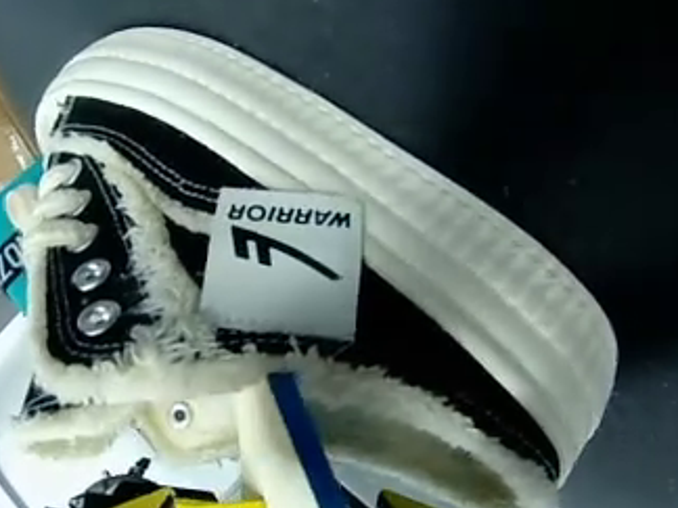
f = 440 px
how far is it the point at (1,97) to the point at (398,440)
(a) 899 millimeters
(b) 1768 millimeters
a
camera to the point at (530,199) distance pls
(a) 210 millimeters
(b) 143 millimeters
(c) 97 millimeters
c
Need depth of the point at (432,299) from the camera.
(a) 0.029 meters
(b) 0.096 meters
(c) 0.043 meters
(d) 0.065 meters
b
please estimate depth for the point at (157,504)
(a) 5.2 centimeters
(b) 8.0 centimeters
b
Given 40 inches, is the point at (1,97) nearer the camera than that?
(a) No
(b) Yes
b
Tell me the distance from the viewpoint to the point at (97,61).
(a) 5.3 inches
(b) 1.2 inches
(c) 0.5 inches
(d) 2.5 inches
a
